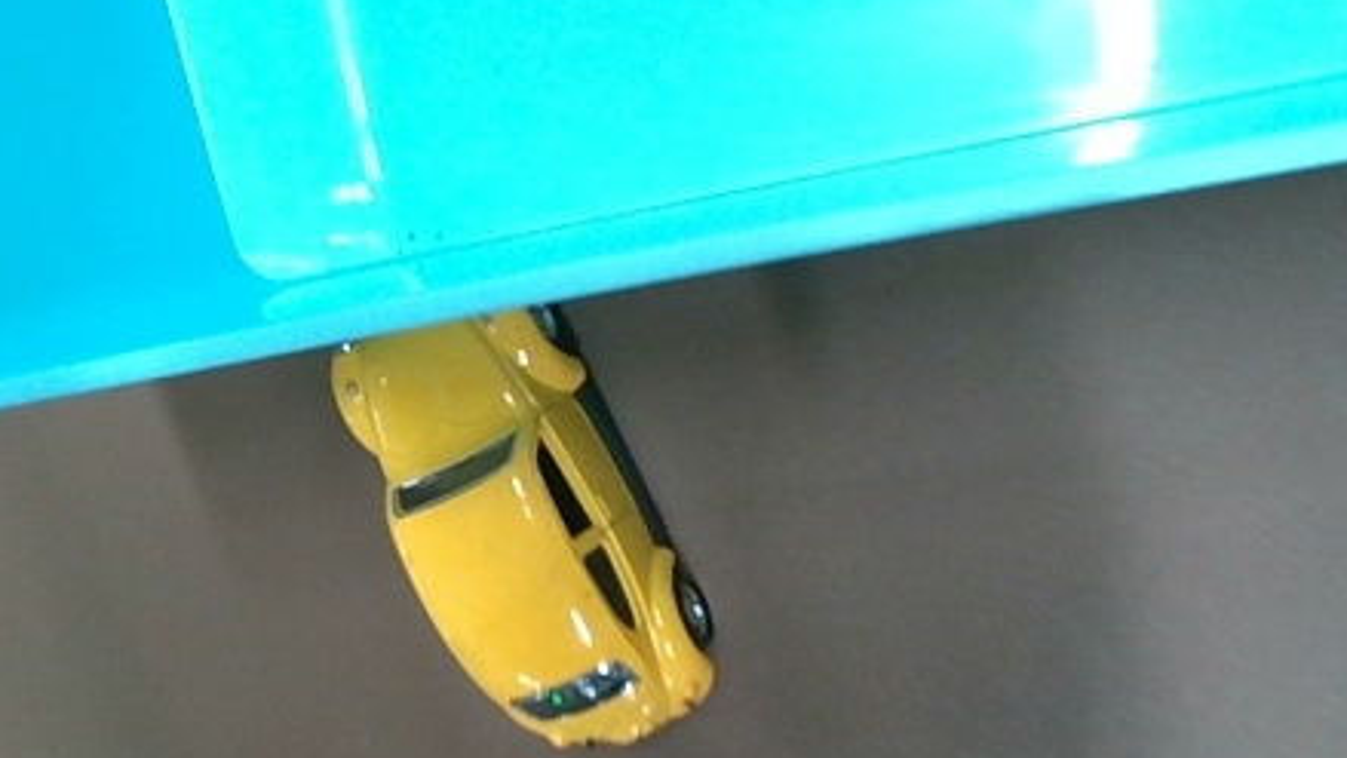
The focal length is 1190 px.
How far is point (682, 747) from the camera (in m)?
0.27
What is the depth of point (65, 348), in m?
0.18
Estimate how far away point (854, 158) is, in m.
0.23
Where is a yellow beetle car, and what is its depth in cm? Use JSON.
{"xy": [547, 572], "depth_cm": 23.4}
